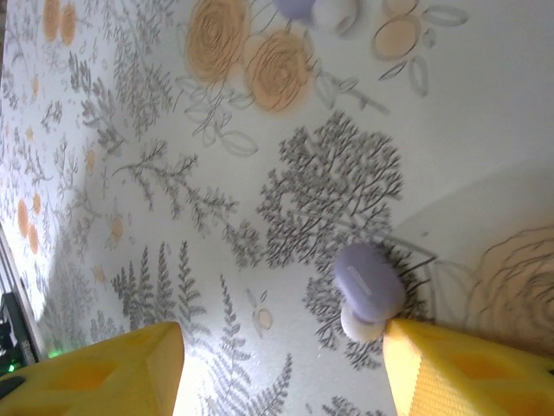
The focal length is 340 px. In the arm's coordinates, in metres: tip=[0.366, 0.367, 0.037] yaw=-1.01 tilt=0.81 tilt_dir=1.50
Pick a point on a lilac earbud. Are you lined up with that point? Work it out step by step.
Lilac earbud: at (372, 288)
Where the gripper would land if lowered straight down: (326, 316)
Offset right in the picture ≈ 0.019 m
Offset up in the picture ≈ 0.014 m
Picture right, in the arm's axes = (cos(yaw), sin(yaw)) = (cos(-1.01), sin(-1.01)) = (0.532, -0.847)
Picture up, in the arm's axes = (-sin(yaw), cos(yaw)) = (0.847, 0.532)
Move = offset right · picture right + offset up · picture up = 0.019 · (0.532, -0.847) + 0.014 · (0.847, 0.532) = (0.022, -0.009) m
New position = tip + move = (0.366, 0.367) + (0.022, -0.009) = (0.388, 0.358) m
Distance to move = √(0.022² + (-0.009)²) = 0.024 m
Lined up (within 0.02 m)? 0.024 ≥ 0.02, so no
